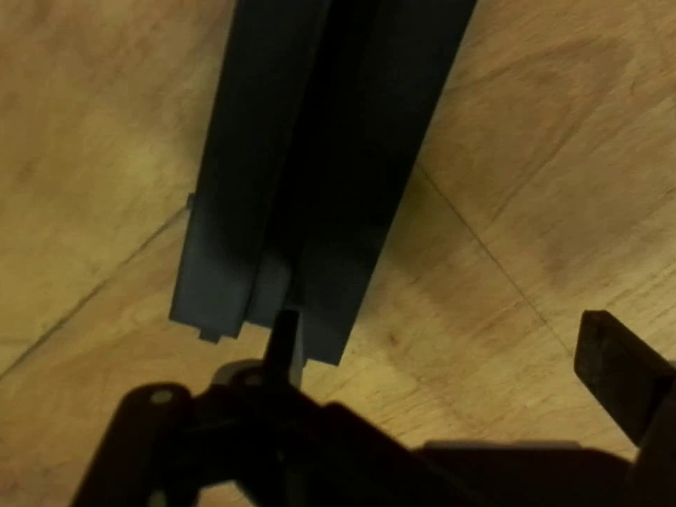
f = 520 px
[request] Which of the surface at [261, 332] or the surface at [582, 377] is the shorter distance from the camera?
A) the surface at [261, 332] B) the surface at [582, 377]
[reply] B
[request] What depth would a depth sensor at the camera report for the surface at [163, 263]?
A) 0.195 m B) 0.363 m
[reply] A
[request] Verify: the surface at [615, 343] has smaller depth from the camera than the surface at [210, 184].
A) No B) Yes
[reply] B
